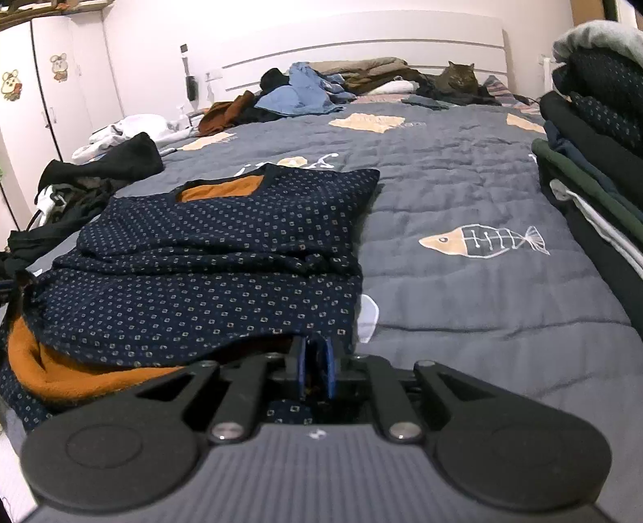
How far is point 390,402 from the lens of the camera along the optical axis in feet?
0.224

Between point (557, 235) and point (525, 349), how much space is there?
7.27 inches

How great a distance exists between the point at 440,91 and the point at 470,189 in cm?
99.9

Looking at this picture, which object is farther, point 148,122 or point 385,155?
point 148,122

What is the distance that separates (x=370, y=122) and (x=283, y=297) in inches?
28.72

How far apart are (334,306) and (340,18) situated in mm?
1811

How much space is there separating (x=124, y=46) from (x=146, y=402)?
9.530ft

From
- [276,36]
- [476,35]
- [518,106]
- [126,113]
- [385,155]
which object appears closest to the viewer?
[385,155]

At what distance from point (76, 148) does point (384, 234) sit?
249.0 centimetres

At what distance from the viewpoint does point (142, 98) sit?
193.1 centimetres

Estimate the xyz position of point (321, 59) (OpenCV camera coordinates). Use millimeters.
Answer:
(7, -1181, 1490)

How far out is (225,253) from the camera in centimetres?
29.8

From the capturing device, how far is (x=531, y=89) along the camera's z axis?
1285 mm

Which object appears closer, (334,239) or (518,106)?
(334,239)

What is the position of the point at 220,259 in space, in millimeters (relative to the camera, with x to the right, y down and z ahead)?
(-97, -2, 280)

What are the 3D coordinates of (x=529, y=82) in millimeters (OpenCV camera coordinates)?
(1267, -1096, 1269)

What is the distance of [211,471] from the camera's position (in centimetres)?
4.3

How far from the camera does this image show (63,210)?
0.571m

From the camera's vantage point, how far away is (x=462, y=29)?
1.189 metres

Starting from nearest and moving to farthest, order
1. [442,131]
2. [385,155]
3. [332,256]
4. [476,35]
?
1. [332,256]
2. [385,155]
3. [442,131]
4. [476,35]

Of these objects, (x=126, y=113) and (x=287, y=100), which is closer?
(x=287, y=100)

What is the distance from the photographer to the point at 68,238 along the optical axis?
470 mm

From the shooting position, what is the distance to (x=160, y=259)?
295 millimetres
